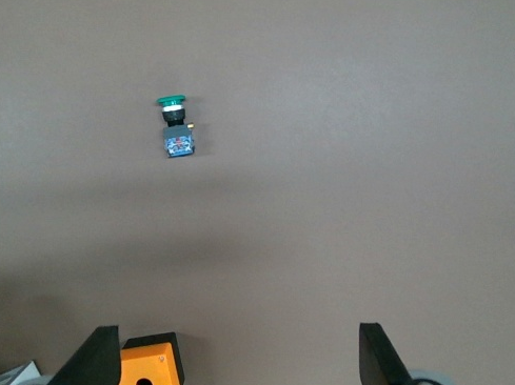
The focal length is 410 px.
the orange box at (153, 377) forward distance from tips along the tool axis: 34cm.
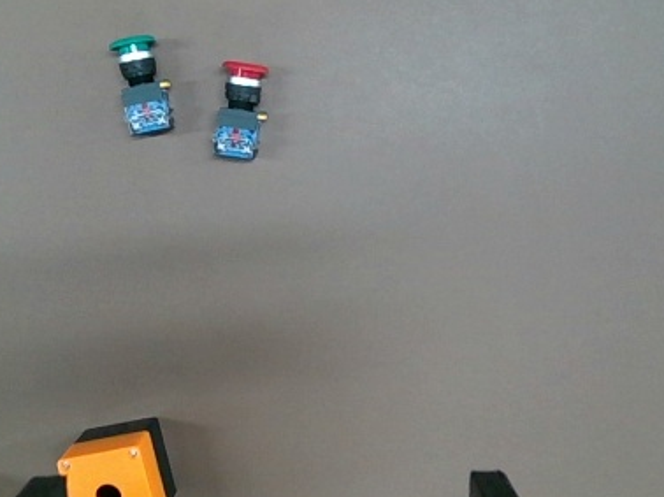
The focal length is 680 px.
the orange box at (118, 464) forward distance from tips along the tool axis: 38cm.
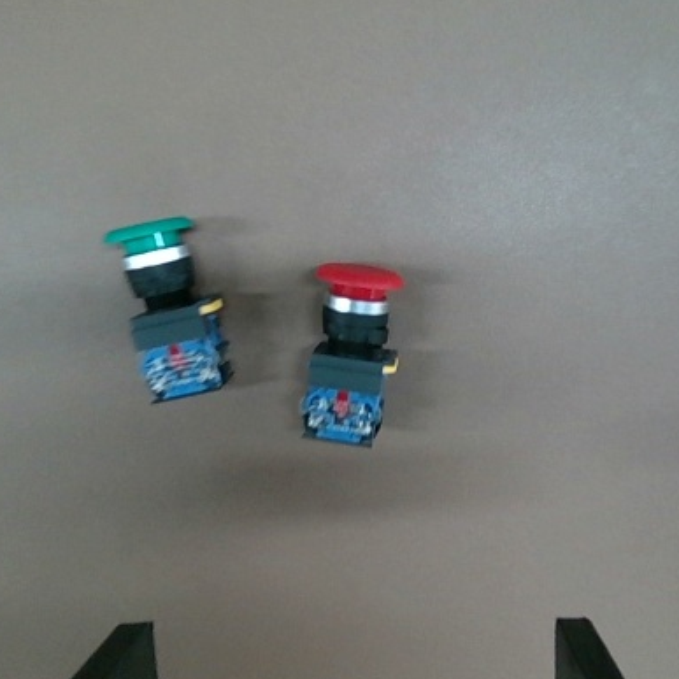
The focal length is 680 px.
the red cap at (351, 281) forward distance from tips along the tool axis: 14cm.
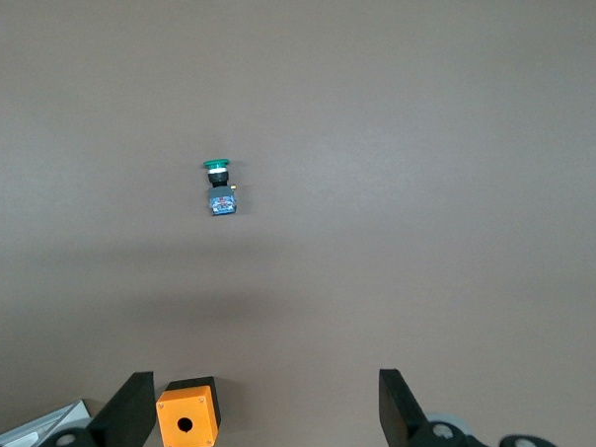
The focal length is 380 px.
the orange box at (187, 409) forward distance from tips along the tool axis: 35cm.
